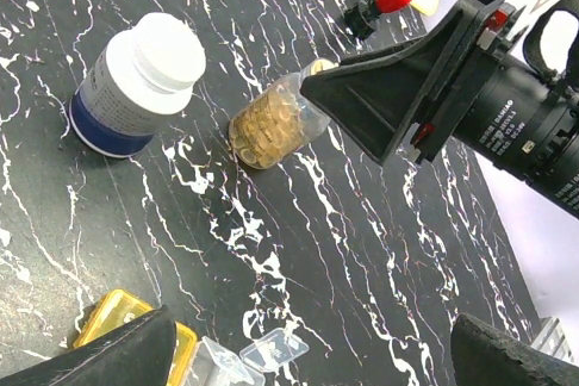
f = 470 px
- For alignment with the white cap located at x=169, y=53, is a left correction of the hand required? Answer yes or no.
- yes
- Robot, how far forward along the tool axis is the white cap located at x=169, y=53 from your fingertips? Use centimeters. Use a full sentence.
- Depth-wise, along the approach, the white cap located at x=169, y=53 lies in front of the fingers by 15.6cm.
